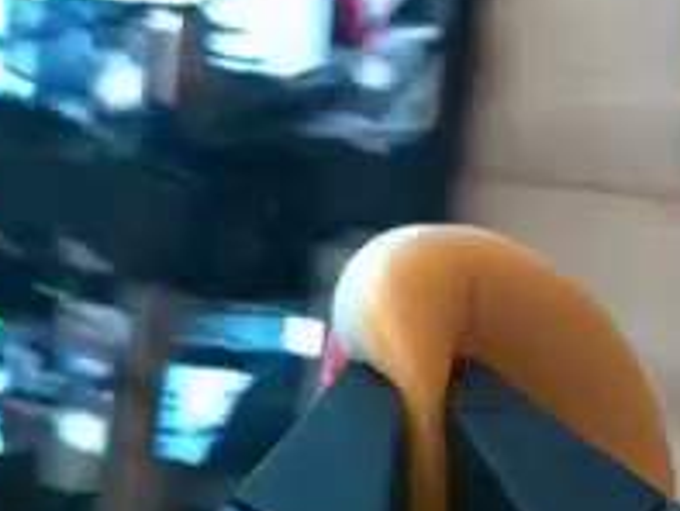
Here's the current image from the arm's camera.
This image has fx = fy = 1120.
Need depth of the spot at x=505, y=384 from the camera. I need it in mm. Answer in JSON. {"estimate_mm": 100}
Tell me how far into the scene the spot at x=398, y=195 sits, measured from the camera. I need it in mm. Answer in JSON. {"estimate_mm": 550}
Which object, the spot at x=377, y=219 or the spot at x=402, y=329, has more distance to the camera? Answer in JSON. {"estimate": "spot at x=377, y=219"}
